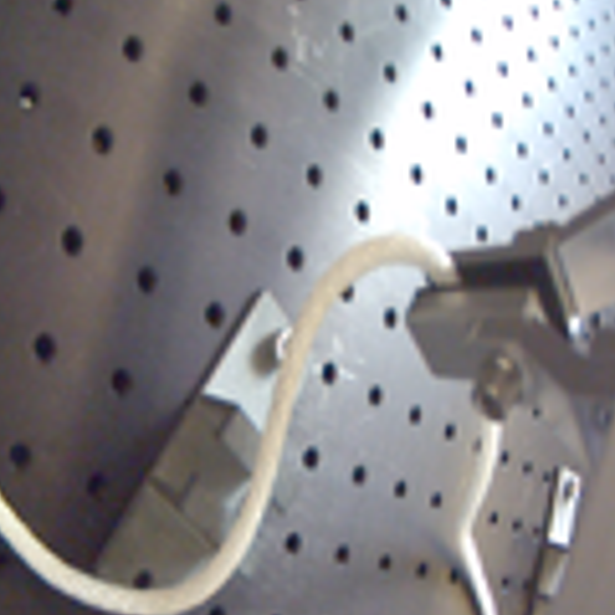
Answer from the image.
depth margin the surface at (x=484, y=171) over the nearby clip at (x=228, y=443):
4.3 inches
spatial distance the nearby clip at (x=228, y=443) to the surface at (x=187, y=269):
1.8 inches
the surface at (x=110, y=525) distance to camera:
5.9 inches
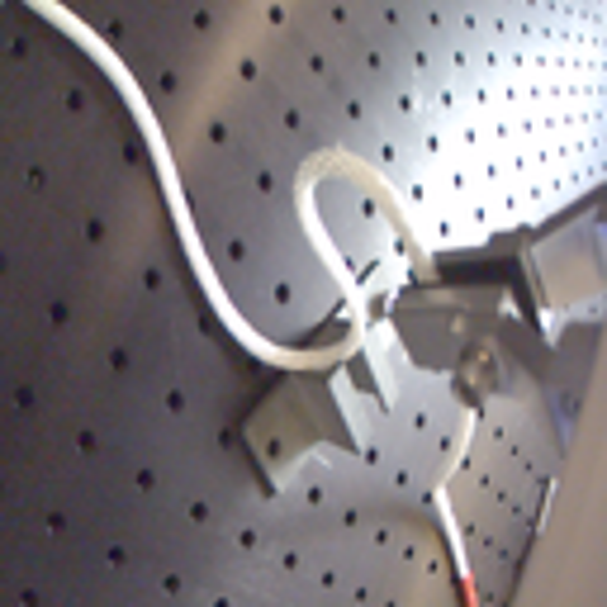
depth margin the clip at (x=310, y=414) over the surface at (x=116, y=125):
1.8 inches
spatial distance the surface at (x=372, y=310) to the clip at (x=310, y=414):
1.8 inches
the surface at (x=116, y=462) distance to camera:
6.4 inches
